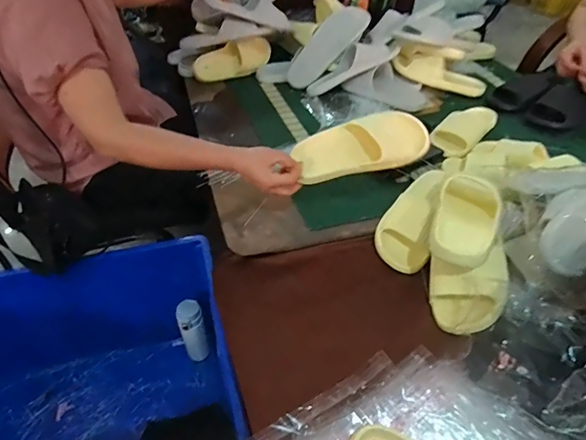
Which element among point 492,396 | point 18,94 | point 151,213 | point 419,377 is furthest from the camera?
point 151,213

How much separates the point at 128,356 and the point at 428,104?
44.62 inches

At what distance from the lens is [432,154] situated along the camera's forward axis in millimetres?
979

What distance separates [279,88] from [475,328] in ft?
2.948

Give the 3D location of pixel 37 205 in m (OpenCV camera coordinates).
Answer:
(-0.570, -0.032, 0.846)

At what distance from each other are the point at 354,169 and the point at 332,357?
0.321 metres

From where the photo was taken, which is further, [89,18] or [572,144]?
[572,144]

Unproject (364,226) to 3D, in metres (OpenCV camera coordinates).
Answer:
(0.140, 0.014, 0.809)

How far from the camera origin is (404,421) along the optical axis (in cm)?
54.2

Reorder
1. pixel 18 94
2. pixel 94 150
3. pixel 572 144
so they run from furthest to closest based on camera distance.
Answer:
pixel 572 144, pixel 94 150, pixel 18 94

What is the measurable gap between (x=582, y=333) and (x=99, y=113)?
0.870 metres

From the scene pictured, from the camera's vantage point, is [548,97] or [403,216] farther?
[548,97]

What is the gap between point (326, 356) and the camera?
25.30 inches

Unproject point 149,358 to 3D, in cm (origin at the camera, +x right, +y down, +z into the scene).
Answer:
(-41.3, 39.7, 111.2)

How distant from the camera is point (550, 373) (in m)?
0.531

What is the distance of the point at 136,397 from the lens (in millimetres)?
1042

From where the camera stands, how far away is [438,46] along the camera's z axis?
1.217 meters

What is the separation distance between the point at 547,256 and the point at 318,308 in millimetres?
341

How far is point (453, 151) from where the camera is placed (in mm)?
978

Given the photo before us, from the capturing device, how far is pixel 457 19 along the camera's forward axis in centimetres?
145.9

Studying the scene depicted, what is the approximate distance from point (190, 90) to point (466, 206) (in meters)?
0.898

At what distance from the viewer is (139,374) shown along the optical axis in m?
1.082

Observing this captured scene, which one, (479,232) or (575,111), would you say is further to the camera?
(575,111)
